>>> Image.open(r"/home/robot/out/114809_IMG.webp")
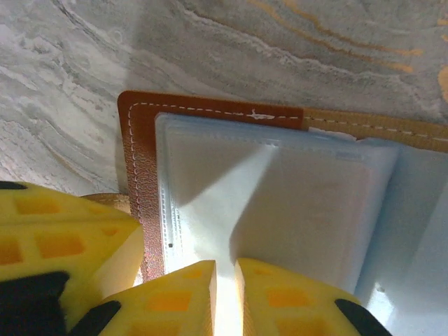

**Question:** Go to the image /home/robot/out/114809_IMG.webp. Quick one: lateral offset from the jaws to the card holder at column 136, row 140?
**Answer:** 3.0 cm to the left

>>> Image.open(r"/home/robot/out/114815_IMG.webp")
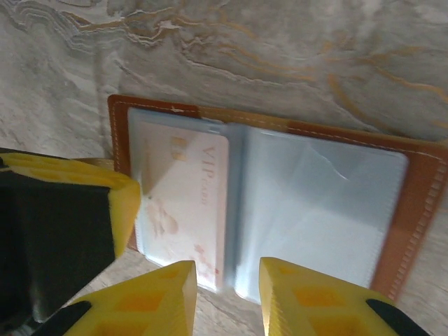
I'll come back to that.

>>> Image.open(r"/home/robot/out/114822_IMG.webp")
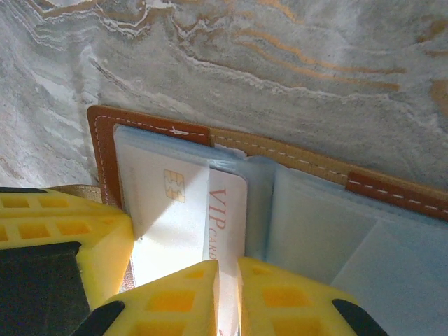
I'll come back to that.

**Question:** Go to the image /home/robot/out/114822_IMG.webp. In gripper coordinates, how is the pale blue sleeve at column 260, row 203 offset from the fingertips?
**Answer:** 1.0 cm to the right, 2.7 cm up, 0.1 cm forward

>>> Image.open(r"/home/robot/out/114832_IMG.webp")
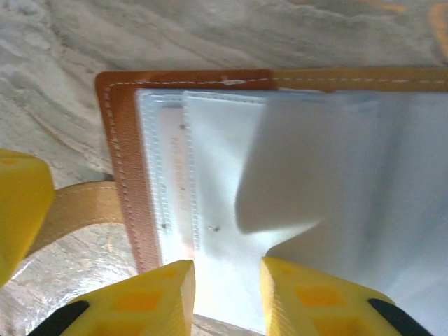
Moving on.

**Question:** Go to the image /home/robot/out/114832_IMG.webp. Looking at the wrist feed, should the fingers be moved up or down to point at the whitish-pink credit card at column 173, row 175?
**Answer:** up

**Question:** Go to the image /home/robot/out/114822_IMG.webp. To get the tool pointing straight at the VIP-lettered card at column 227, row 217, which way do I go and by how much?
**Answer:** 0.0 cm to the left, 2.0 cm up

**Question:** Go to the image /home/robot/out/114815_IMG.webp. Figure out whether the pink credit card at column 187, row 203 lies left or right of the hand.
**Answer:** left

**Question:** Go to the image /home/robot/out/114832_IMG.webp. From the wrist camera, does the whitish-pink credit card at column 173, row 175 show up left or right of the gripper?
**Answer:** left

